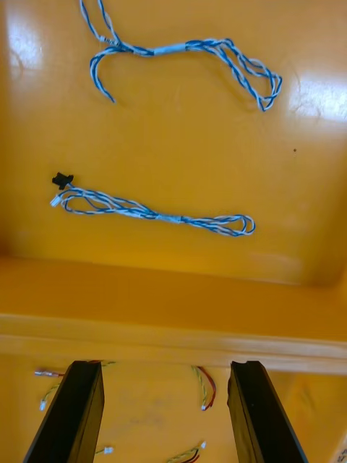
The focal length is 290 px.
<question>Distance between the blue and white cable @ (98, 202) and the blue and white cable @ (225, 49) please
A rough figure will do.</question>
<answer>~133 mm.</answer>
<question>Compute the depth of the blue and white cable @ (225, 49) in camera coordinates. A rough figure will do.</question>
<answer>~181 mm.</answer>
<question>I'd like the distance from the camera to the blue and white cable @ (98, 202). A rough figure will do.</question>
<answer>~211 mm.</answer>
